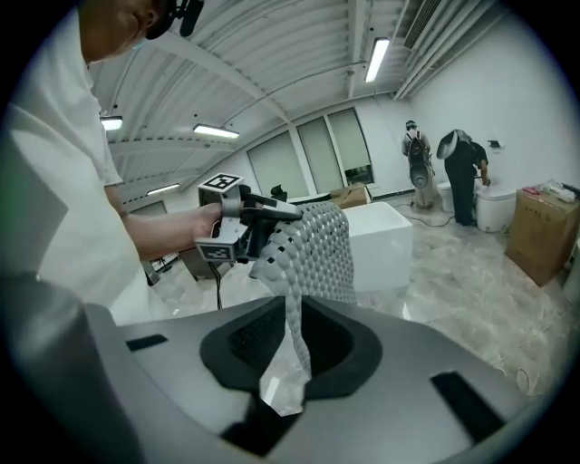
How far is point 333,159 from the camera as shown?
3378mm

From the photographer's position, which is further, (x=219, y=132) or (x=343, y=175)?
(x=343, y=175)

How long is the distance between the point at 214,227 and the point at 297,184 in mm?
3978

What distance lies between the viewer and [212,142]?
293.5 centimetres

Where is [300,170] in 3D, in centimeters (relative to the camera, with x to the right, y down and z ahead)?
(22.3, -173.3, 373.1)

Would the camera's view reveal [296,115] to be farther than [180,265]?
No

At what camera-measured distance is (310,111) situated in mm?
2758

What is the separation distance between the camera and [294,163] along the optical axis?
3.701m

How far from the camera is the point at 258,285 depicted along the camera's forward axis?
1.648 m

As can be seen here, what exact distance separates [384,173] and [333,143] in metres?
1.528

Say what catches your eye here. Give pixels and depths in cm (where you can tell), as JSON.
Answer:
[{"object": "bathtub", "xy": [386, 237], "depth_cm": 83.0}, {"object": "mat", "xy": [313, 249]}]

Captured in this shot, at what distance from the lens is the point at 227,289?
1.761 meters

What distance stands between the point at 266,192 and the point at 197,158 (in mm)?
2470

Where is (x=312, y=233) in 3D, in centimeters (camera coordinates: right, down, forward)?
(3.7, 0.4, 25.7)

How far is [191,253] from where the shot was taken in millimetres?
1931

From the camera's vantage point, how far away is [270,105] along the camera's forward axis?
2.156 metres

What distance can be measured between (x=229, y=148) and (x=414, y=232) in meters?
4.773
